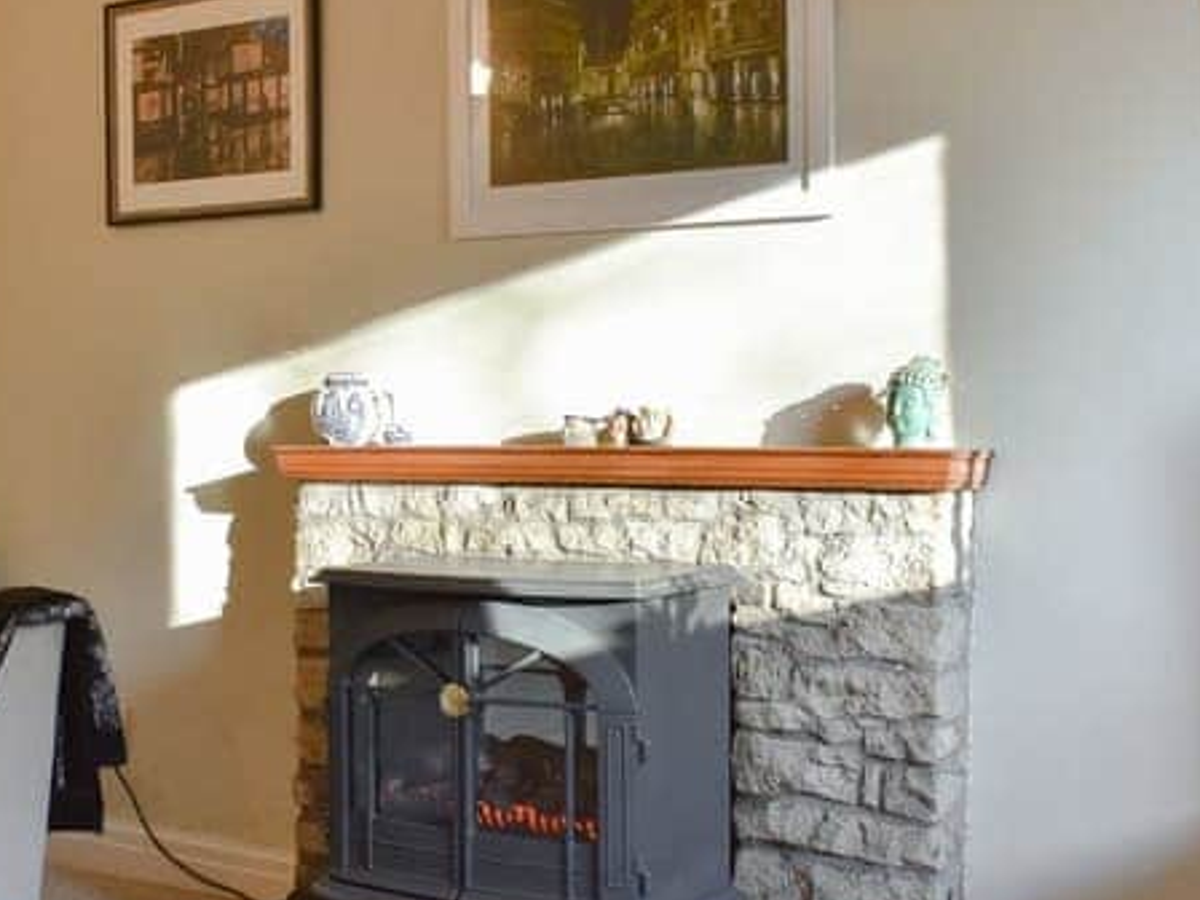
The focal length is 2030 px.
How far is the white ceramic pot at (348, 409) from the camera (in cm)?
397.5
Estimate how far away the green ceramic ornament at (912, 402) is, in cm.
329.9
